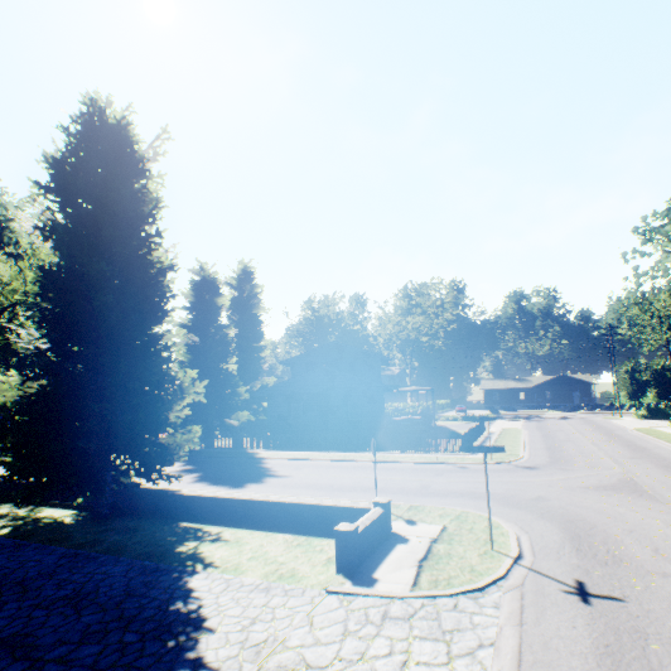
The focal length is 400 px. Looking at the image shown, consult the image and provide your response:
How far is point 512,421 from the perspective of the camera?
1924 inches

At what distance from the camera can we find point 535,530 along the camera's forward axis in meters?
11.0

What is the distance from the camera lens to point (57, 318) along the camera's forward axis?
1374cm

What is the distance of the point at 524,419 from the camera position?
170 ft

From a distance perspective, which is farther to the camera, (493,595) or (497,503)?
(497,503)

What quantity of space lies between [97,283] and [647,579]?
17.7 meters

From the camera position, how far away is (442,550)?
9765 mm

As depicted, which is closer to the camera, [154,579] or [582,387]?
[154,579]

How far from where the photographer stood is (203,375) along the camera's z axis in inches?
1359

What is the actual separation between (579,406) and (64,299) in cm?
7019

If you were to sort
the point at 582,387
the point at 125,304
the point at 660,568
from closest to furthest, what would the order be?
the point at 660,568
the point at 125,304
the point at 582,387

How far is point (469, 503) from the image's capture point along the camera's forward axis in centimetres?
1399

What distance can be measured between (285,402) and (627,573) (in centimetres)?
2930

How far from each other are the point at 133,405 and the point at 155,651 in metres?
9.90

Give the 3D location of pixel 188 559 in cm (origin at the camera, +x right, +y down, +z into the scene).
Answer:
(-370, 570, 1042)

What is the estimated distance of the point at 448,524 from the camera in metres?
11.7

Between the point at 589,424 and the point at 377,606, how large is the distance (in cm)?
4362

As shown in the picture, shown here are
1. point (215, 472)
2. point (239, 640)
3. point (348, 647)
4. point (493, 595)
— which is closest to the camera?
point (348, 647)

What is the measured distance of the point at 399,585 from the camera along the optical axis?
26.5 ft

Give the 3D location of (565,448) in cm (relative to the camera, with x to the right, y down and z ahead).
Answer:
(1532, 754, 2589)

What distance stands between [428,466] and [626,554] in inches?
513

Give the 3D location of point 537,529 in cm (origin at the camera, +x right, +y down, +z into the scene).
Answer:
(576, 552, 1110)

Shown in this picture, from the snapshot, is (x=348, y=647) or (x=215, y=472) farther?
(x=215, y=472)
